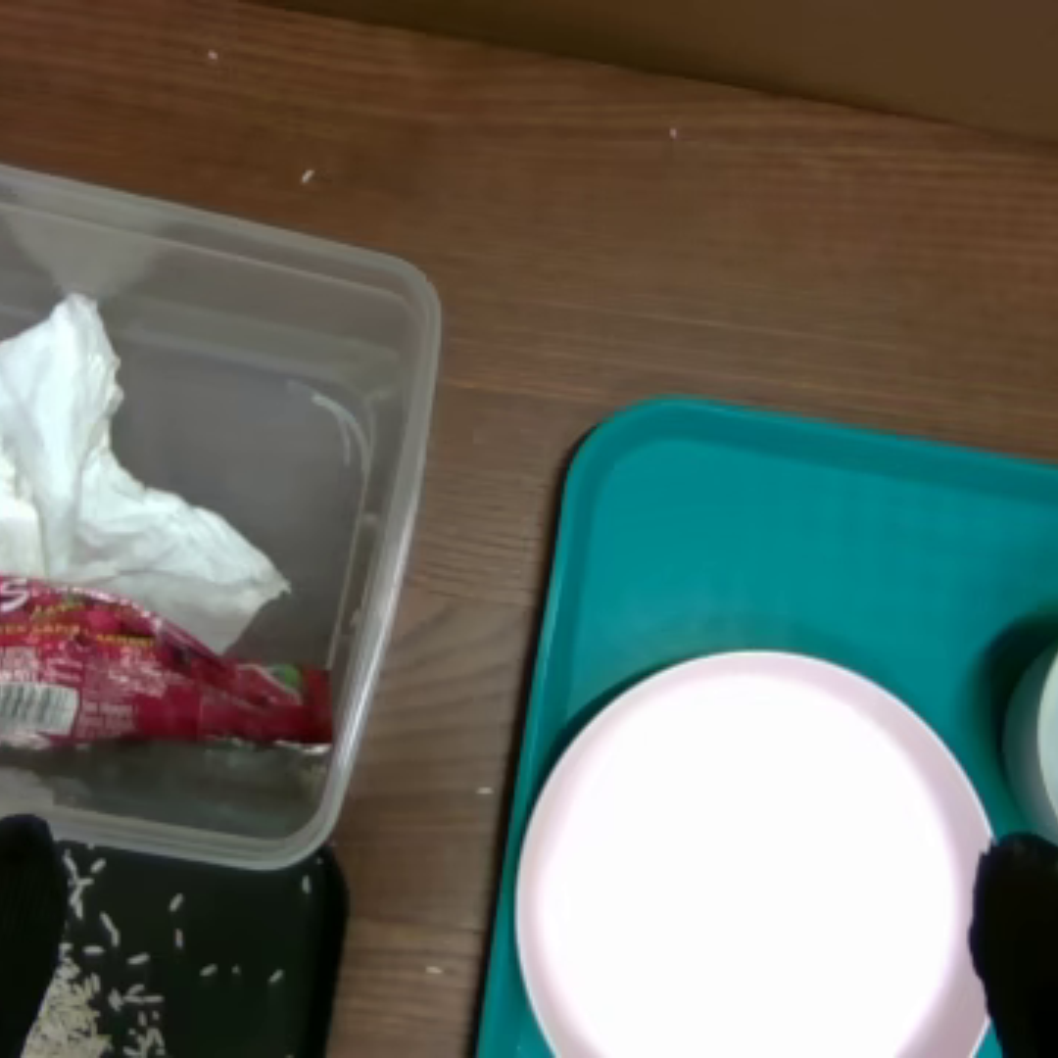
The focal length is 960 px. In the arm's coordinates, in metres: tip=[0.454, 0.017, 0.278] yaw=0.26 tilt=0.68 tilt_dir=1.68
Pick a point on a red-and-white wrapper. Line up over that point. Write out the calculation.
Red-and-white wrapper: at (72, 671)
Going straight down, the gripper lands at: (426, 771)
Offset right in the image ≈ -0.124 m
Offset up in the image ≈ 0.033 m
Image right, in the arm's axes = (cos(yaw), sin(yaw)) = (cos(0.26), sin(0.26)) = (0.966, 0.257)
Image up, in the arm's axes = (-sin(yaw), cos(yaw)) = (-0.257, 0.966)
Move = offset right × image right + offset up × image up = -0.124 × (0.966, 0.257) + 0.033 × (-0.257, 0.966) = (-0.128, 0.000) m
Target = tip + move = (0.454, 0.017) + (-0.128, 0.000) = (0.326, 0.017) m
Distance to move = √((-0.128)² + 0.000²) = 0.128 m
Lined up before the move (within 0.02 m)? 0.128 ≥ 0.02, so no
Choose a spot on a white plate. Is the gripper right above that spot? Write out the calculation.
White plate: at (759, 827)
Going straight down, the gripper lands at: (426, 771)
Offset right in the image ≈ 0.130 m
Offset up in the image ≈ -0.020 m
Image right, in the arm's axes = (cos(yaw), sin(yaw)) = (cos(0.26), sin(0.26)) = (0.966, 0.257)
Image up, in the arm's axes = (-sin(yaw), cos(yaw)) = (-0.257, 0.966)
Move = offset right × image right + offset up × image up = 0.130 × (0.966, 0.257) + (-0.020) × (-0.257, 0.966) = (0.131, 0.014) m
Target = tip + move = (0.454, 0.017) + (0.131, 0.014) = (0.585, 0.031) m
Distance to move = √(0.131² + 0.014²) = 0.132 m
Lined up (within 0.02 m)? 0.132 ≥ 0.02, so no
